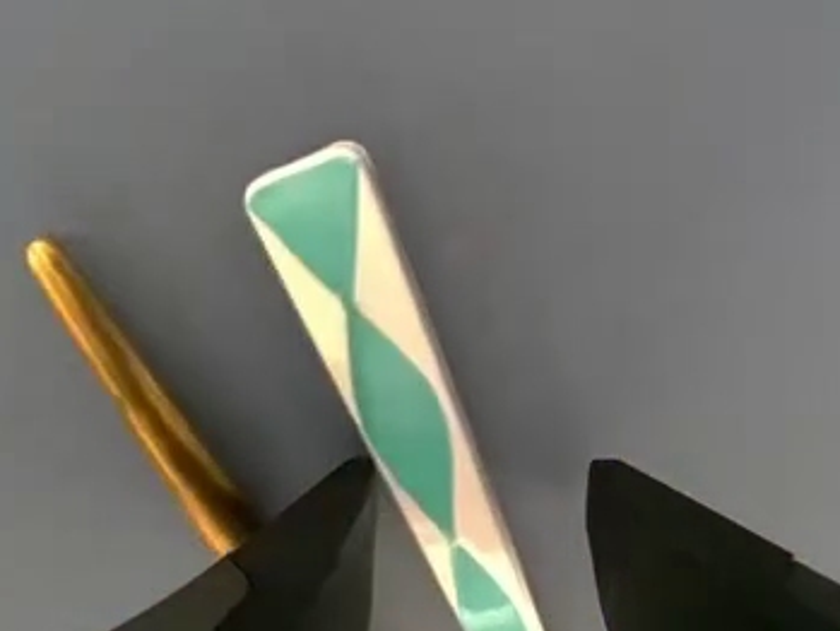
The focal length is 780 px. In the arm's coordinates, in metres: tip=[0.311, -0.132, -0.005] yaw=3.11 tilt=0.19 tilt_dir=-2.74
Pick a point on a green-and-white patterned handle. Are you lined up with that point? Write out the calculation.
Green-and-white patterned handle: pixel (398, 360)
Where the gripper would land: (474, 484)
Gap right in the image ~ -0.011 m
Gap up in the image ~ 0.019 m
Image right, in the arm's axes = (cos(yaw), sin(yaw)) = (cos(3.11), sin(3.11)) = (-1.000, 0.032)
Image up, in the arm's axes = (-sin(yaw), cos(yaw)) = (-0.032, -1.000)
Move = gap right * image right + gap up * image up = -0.011 * (-1.000, 0.032) + 0.019 * (-0.032, -1.000) = (0.010, -0.019) m
Target = tip + move = (0.311, -0.132) + (0.010, -0.019) = (0.321, -0.151) m
Distance to move = sqrt(0.010**2 + (-0.019)**2) = 0.021 m
Lined up (within 0.02 m)? 0.021 >= 0.02, so no
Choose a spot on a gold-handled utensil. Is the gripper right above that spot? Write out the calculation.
Gold-handled utensil: pixel (123, 376)
Where the gripper would land: (474, 484)
Gap right in the image ~ -0.047 m
Gap up in the image ~ 0.018 m
Image right, in the arm's axes = (cos(yaw), sin(yaw)) = (cos(3.11), sin(3.11)) = (-1.000, 0.032)
Image up, in the arm's axes = (-sin(yaw), cos(yaw)) = (-0.032, -1.000)
Move = gap right * image right + gap up * image up = -0.047 * (-1.000, 0.032) + 0.018 * (-0.032, -1.000) = (0.046, -0.020) m
Target = tip + move = (0.311, -0.132) + (0.046, -0.020) = (0.357, -0.152) m
Distance to move = sqrt(0.046**2 + (-0.020)**2) = 0.050 m
Lined up (within 0.02 m)? 0.050 >= 0.02, so no
